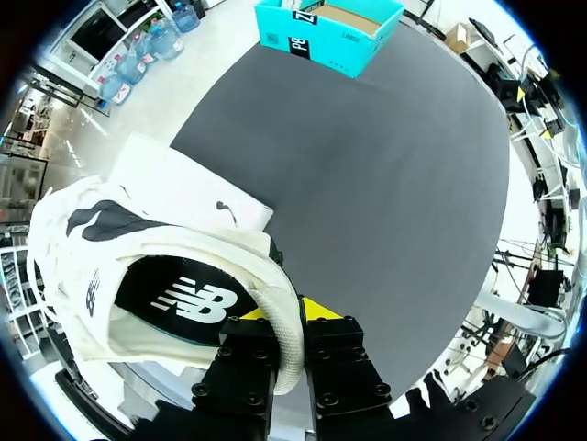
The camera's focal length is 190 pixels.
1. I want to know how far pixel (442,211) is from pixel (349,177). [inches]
About 10.3in, straight-line.
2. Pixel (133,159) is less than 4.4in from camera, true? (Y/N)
N
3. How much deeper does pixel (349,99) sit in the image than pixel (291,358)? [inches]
11.6in behind.
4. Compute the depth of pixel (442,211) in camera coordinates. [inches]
The depth is 14.6in.
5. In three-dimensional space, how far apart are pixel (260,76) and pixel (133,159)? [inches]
It's about 13.6in.
